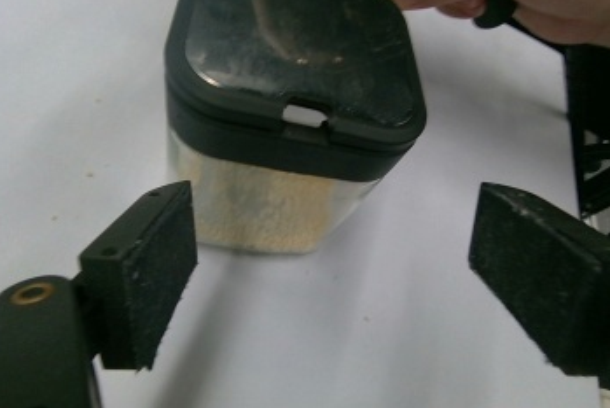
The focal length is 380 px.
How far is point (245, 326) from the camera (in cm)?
15.1
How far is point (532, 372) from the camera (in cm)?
17.7
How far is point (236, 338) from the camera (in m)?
0.148
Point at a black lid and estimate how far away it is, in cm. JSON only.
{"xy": [273, 48], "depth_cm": 10.7}
